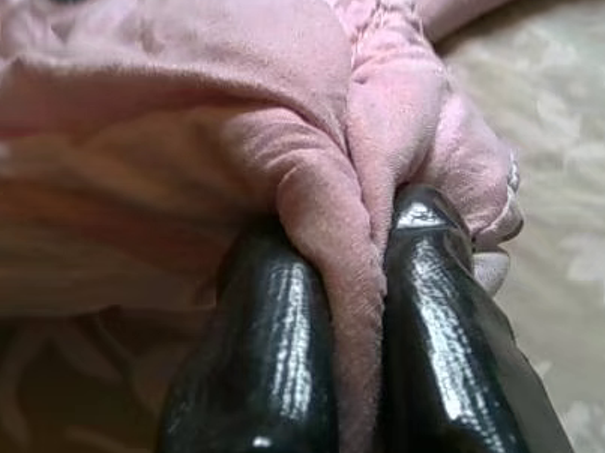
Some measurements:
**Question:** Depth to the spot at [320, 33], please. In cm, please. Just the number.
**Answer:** 11

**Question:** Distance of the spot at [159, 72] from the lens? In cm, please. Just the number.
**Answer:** 9

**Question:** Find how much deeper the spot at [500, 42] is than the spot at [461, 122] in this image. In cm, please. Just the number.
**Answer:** 27

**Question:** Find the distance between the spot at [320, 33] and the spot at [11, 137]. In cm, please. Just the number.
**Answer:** 6

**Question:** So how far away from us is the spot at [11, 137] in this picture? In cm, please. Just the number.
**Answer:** 11

